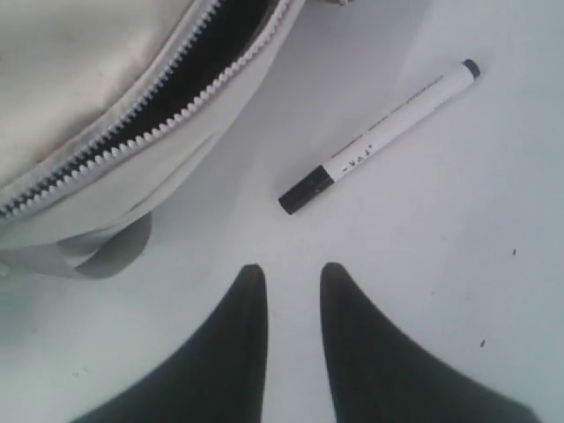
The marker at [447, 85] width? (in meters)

0.014 m.

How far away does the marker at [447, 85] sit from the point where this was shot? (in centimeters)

25.2 cm.

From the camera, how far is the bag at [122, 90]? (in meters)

0.157 m.

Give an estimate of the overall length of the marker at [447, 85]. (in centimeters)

13.8 cm.

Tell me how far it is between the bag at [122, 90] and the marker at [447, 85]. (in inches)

7.2 in.

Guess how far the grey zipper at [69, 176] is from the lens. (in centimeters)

16.0 cm.

